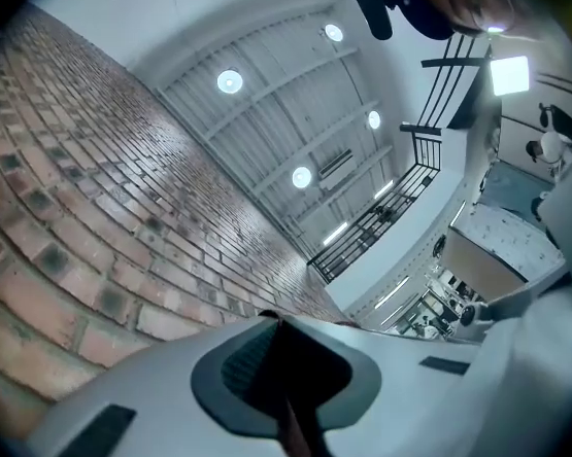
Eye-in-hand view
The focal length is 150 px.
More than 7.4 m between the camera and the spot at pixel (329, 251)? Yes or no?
No
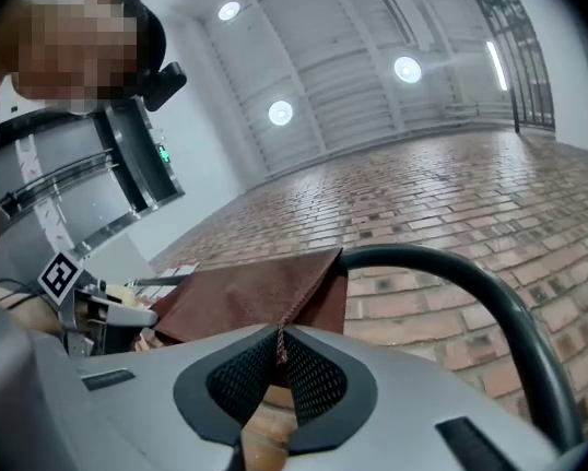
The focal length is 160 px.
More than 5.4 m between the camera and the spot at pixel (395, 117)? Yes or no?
No
